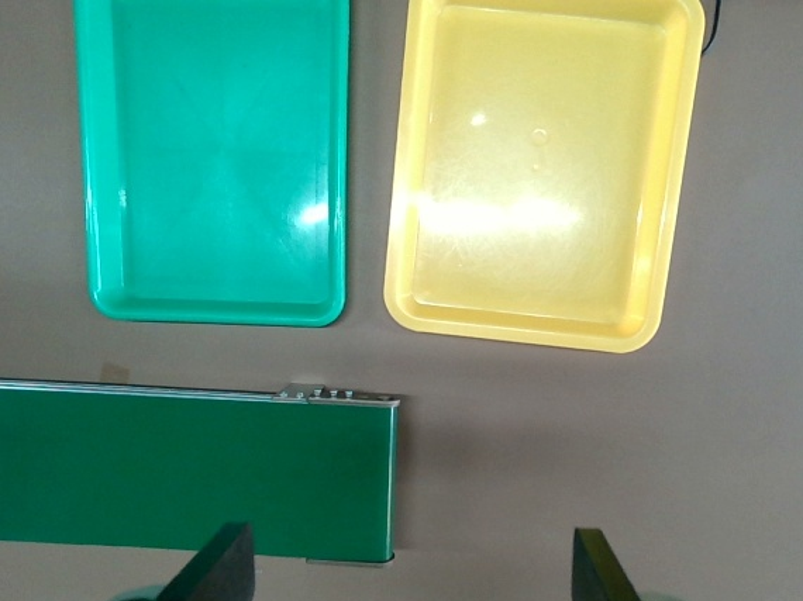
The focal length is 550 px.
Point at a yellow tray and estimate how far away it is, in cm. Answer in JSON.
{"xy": [543, 134], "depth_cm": 52.3}
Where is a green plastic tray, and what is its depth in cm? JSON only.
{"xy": [214, 99], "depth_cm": 52.7}
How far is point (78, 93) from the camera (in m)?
0.530
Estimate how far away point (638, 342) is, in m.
0.523
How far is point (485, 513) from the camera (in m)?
0.575
